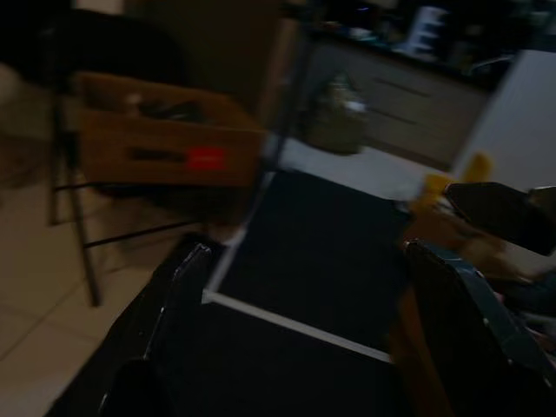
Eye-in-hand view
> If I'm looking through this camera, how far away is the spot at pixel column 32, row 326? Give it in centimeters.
roughly 90.6 cm
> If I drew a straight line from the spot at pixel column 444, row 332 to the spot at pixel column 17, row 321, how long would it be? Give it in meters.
roughly 1.126 m
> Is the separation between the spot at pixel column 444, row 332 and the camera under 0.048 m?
no
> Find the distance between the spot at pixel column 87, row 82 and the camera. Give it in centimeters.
roughly 95.0 cm
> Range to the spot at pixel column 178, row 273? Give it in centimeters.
roughly 8.5 cm
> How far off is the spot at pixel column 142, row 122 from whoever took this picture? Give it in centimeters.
roughly 80.9 cm
